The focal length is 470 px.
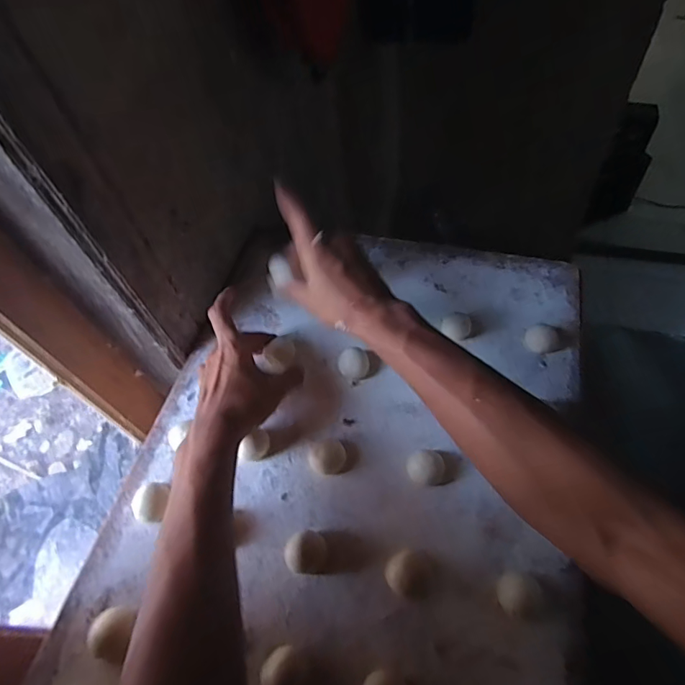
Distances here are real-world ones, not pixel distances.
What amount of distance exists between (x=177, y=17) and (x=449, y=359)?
40.4cm

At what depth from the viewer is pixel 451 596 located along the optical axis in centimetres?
38.4

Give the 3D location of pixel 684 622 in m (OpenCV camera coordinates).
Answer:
(0.184, 0.150, 0.244)

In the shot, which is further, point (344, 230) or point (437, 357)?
point (344, 230)

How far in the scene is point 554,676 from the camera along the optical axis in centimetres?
35.4

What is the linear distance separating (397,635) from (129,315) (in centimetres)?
36.7

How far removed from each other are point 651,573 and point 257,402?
1.017ft

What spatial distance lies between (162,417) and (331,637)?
26.3 cm

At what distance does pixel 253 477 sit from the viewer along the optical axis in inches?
17.98

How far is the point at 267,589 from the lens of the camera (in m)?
0.41

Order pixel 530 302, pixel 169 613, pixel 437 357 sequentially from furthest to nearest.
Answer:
pixel 530 302
pixel 437 357
pixel 169 613

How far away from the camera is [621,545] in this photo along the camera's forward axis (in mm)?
283

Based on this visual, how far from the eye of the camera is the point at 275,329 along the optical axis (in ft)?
1.79

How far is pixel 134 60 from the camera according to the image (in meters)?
0.40

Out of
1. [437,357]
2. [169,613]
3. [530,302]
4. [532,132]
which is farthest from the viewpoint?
[532,132]

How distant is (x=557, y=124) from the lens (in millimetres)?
1583

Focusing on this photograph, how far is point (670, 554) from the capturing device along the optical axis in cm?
25.9

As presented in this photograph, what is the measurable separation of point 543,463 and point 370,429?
193 mm

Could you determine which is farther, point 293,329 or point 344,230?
point 344,230

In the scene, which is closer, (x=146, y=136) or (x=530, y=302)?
(x=146, y=136)

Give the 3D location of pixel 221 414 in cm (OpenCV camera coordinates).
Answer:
(-9.7, 5.8, 39.3)

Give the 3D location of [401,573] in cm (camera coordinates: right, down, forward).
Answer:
(4.9, 18.8, 38.6)

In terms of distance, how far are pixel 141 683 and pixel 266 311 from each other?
370mm
